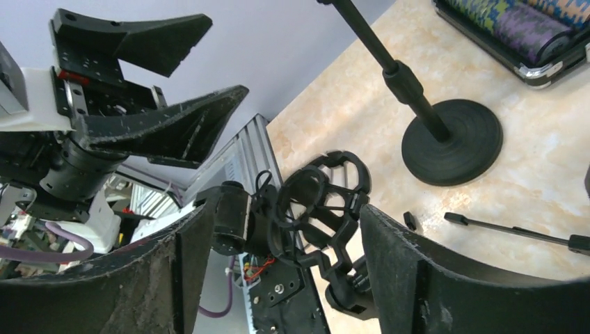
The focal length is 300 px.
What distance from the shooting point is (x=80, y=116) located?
19.4 centimetres

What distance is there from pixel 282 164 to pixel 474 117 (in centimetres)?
32.3

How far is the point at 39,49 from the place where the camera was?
48.8cm

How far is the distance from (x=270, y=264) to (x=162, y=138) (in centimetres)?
29.5

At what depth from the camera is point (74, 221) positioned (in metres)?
0.34

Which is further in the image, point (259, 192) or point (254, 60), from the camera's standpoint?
point (254, 60)

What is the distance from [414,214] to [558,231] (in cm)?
13.0

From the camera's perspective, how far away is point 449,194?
33.6cm

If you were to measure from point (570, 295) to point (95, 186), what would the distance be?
0.34 m

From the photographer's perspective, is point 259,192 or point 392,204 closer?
point 392,204

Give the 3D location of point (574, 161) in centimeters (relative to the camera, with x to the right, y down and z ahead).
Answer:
(25.6, -0.7, 27.3)

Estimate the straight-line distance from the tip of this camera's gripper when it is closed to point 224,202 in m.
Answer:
0.26

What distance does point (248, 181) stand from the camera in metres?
0.60

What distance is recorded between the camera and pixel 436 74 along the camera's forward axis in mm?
411

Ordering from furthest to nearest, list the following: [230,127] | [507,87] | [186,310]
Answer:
[230,127]
[507,87]
[186,310]

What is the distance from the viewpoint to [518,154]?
30.6 centimetres

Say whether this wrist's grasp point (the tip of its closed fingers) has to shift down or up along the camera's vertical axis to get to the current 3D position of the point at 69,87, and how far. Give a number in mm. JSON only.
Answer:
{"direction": "up", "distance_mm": 82}

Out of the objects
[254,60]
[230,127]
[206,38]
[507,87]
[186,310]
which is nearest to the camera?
[186,310]

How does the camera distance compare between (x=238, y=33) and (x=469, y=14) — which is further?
(x=238, y=33)

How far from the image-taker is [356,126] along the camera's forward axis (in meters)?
0.47

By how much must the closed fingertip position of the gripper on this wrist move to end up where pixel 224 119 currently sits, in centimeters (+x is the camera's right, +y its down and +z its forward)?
(-5.6, -6.3, 10.7)

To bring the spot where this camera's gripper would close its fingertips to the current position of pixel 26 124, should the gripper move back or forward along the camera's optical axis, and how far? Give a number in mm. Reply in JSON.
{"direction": "forward", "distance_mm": 47}

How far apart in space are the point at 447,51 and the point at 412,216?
0.24 m

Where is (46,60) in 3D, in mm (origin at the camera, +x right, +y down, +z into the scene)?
(-419, -184, 502)

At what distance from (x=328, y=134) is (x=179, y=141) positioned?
12.06 inches

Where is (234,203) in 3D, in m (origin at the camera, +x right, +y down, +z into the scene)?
(-0.079, 0.045, 0.393)

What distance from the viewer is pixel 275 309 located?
16.78 inches
